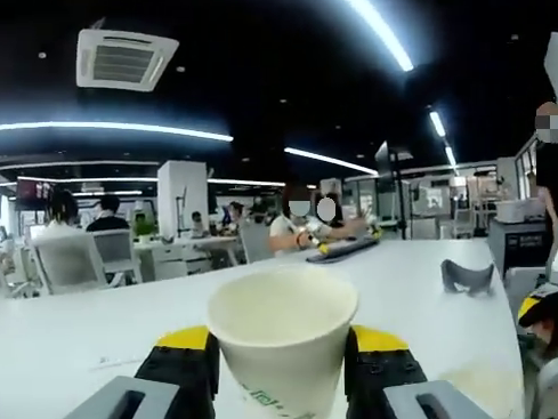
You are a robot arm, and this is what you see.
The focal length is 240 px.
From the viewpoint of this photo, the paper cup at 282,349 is 0.08 m away.
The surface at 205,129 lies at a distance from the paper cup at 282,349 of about 4.11 m.
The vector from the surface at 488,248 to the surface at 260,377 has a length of 1.40 m.
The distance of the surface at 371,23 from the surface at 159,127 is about 3.18 m.
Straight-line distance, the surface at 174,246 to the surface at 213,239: 0.67 m.
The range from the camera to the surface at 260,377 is 0.08 m.
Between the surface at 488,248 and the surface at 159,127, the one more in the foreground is the surface at 488,248.
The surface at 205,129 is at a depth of 3.75 m.
